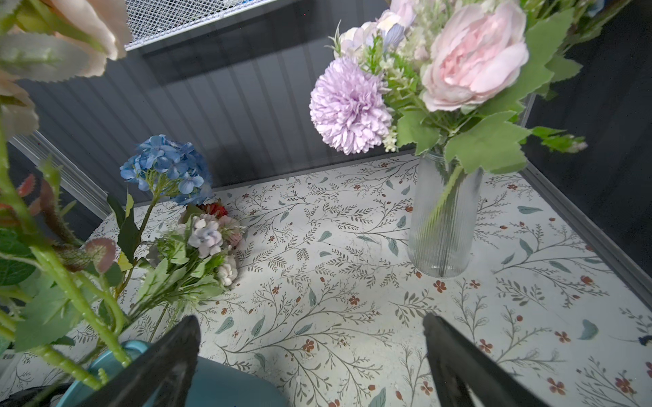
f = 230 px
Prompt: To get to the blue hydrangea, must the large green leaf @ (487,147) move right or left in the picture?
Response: Left.

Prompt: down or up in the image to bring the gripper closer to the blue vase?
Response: Down.

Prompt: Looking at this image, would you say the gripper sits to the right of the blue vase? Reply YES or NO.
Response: YES.

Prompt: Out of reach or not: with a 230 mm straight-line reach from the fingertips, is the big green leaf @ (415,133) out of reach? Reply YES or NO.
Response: NO.

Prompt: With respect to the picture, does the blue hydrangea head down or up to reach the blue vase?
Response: Down.

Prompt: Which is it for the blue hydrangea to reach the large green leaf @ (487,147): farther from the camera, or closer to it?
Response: Closer.

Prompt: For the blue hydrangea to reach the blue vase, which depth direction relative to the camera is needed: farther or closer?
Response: Closer.

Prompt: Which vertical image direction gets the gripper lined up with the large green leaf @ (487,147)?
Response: Up.

